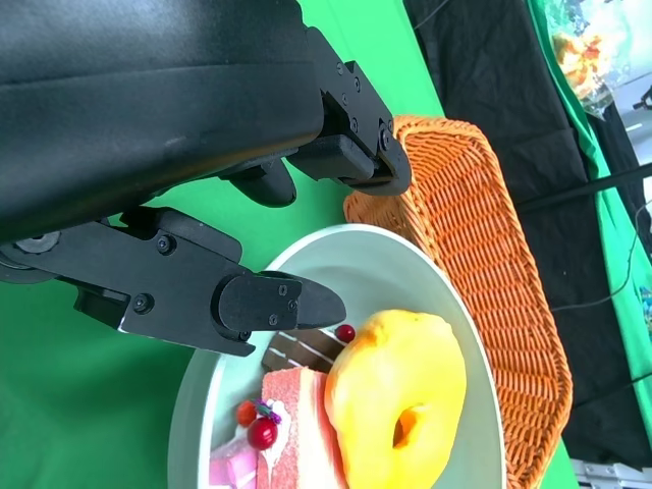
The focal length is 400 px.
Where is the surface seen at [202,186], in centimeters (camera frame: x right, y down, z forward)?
(-8.7, -3.9, 26.7)

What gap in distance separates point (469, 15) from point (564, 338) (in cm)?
74.3

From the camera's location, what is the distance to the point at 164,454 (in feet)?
0.67

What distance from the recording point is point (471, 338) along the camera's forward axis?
0.906ft

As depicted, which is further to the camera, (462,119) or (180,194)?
(462,119)

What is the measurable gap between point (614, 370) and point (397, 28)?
2.694 feet

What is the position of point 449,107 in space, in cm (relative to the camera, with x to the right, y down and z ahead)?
(27.0, -31.9, 92.2)

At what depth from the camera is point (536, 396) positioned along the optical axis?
0.39m

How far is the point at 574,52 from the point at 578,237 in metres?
0.38

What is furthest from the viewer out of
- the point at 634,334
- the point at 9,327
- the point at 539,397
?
the point at 634,334

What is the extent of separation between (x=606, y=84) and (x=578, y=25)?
5.63 inches

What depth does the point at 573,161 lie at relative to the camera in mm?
806

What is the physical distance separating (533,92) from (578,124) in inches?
4.44

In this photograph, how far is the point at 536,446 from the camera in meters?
0.34

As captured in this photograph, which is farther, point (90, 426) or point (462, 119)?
point (462, 119)

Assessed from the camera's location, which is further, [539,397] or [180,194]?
[539,397]

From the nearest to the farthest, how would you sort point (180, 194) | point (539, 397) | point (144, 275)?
point (144, 275)
point (180, 194)
point (539, 397)

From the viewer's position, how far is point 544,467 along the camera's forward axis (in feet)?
1.05

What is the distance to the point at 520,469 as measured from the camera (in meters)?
0.32

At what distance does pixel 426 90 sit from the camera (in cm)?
55.5

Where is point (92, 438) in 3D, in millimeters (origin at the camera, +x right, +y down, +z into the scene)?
(-114, 91, 186)

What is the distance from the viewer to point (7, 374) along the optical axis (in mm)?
171

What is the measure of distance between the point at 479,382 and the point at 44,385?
25.5cm
